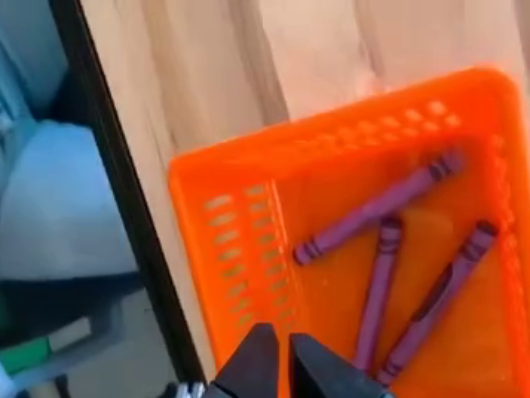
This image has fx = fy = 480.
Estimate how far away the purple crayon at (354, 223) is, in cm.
19.4
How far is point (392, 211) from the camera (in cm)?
19.4
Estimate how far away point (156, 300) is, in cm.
28.0
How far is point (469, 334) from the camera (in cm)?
19.1
